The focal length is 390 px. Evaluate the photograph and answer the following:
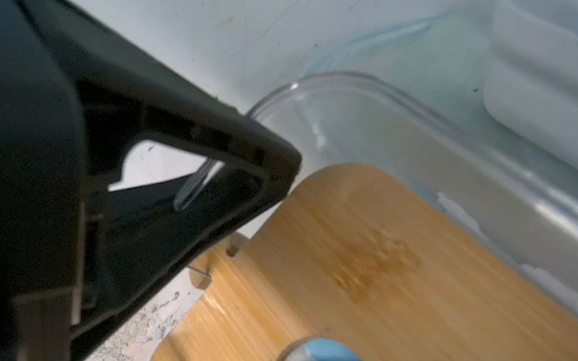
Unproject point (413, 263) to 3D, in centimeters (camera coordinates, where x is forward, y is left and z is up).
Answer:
(10.7, -3.0, -2.1)

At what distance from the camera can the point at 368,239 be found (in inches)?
4.43

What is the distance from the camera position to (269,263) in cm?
11.8

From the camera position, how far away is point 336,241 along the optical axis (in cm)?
11.5

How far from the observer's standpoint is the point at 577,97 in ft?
0.495

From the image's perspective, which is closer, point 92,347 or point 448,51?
point 92,347

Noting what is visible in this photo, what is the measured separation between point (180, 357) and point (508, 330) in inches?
3.41

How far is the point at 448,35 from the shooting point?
0.230 meters

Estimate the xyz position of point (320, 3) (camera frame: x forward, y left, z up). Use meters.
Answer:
(0.269, -0.015, 0.098)

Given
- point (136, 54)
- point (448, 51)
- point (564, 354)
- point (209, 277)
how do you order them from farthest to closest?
point (448, 51) > point (209, 277) > point (564, 354) > point (136, 54)

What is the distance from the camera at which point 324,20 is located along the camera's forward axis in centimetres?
26.3

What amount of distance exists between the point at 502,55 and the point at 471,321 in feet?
0.328

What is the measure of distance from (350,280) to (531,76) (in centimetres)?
9.6

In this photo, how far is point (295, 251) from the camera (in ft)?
0.385

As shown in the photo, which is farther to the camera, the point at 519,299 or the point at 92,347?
the point at 519,299

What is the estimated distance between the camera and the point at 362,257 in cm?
11.1

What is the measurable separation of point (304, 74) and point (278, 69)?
0.76 inches
